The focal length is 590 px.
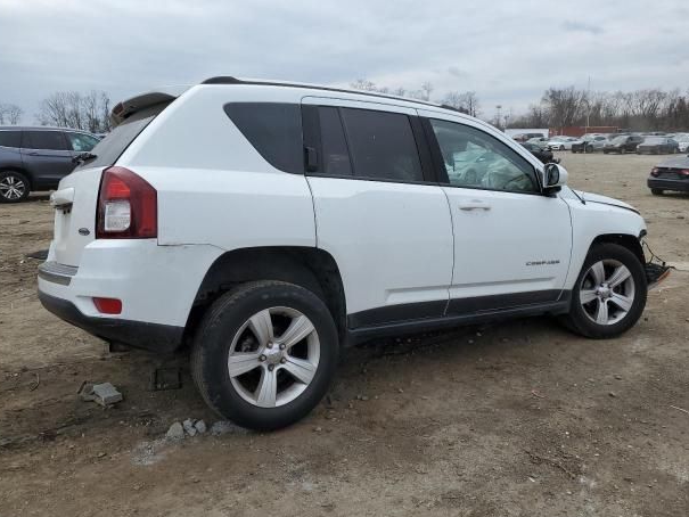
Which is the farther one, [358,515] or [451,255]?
[451,255]

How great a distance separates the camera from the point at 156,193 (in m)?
2.83

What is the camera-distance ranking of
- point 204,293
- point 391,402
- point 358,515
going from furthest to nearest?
point 391,402 → point 204,293 → point 358,515

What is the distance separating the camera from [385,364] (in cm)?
435

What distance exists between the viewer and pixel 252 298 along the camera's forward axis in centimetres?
306

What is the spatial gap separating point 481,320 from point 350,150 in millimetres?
1513

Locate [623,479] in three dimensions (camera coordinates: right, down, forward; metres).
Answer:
(1.37, 1.09, 2.90)

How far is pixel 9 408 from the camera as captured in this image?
3.58 meters

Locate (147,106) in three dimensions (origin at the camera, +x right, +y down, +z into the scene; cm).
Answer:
(-117, -90, 351)

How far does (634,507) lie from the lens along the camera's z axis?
2687 mm

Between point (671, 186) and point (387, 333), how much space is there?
1719 centimetres

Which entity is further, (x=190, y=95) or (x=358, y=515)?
(x=190, y=95)

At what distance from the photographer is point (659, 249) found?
30.4 ft

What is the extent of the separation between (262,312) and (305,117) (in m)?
1.17

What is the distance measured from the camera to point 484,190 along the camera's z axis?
4021mm

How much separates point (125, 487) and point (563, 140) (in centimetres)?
6635

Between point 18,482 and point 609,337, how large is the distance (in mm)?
4306

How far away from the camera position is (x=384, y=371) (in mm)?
4223

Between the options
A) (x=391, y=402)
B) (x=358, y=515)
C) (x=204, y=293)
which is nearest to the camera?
(x=358, y=515)

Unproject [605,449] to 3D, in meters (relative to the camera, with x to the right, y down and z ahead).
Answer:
(1.41, 1.03, 3.18)

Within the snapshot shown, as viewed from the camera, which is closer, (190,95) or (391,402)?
(190,95)

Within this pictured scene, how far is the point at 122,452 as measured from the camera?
3.11m

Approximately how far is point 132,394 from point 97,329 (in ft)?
3.32
